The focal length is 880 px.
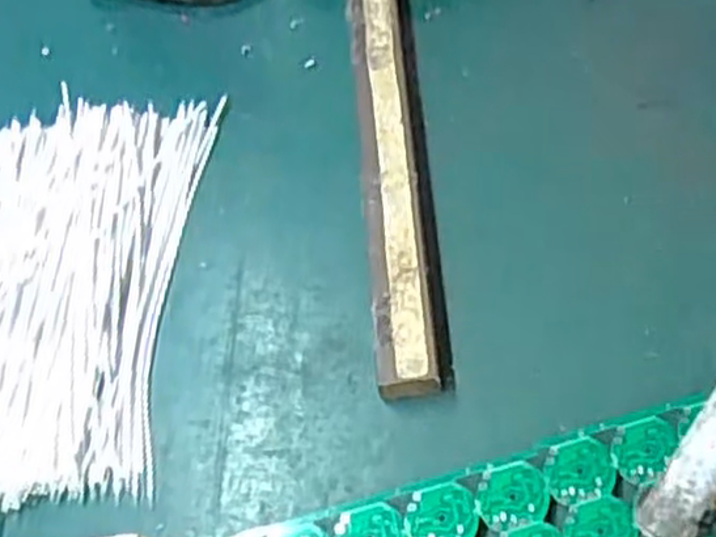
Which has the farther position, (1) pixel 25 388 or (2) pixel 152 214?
(2) pixel 152 214

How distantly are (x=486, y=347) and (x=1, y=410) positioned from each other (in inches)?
6.19

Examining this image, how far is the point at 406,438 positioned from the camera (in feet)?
0.948

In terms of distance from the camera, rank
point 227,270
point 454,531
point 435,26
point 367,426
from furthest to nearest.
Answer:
point 435,26, point 227,270, point 367,426, point 454,531

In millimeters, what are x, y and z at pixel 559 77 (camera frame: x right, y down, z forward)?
(81, -76, 344)

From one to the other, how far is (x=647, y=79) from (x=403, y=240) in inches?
4.95

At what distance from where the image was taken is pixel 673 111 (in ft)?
1.088

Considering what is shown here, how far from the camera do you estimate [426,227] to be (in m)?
0.309

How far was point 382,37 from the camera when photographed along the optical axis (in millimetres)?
346

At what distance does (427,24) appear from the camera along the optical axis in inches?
14.46

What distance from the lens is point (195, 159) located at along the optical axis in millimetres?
348

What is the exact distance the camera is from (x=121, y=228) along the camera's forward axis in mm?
331

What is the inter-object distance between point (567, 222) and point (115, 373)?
164mm

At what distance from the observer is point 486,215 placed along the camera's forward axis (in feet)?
1.052

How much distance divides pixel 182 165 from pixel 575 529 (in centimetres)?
19.5

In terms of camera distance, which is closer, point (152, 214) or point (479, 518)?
point (479, 518)

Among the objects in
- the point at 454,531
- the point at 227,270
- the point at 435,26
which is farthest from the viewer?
the point at 435,26

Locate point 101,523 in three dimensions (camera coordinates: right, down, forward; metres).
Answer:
(-0.078, 0.079, 0.292)

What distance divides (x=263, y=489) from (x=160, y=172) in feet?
0.422

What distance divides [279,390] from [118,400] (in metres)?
0.052

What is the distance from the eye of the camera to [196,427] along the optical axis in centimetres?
30.1

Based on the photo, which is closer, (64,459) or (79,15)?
(64,459)

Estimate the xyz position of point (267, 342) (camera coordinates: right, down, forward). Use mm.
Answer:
(-30, 25, 311)
